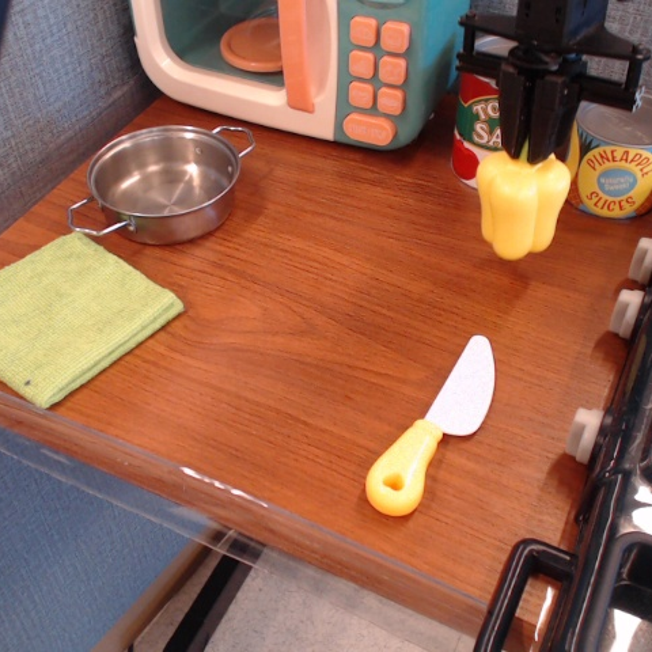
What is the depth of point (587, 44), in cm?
40.6
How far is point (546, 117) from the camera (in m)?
0.428
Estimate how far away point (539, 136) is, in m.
0.437
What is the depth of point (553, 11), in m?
0.399
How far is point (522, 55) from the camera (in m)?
0.428
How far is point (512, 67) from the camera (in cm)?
42.7
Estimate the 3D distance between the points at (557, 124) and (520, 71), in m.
0.034
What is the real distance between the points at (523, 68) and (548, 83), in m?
0.020
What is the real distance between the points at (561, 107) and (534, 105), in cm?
3.4
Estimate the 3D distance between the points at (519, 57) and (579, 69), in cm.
3.2
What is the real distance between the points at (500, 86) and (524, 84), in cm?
1.3
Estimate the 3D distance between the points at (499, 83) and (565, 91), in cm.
3.7
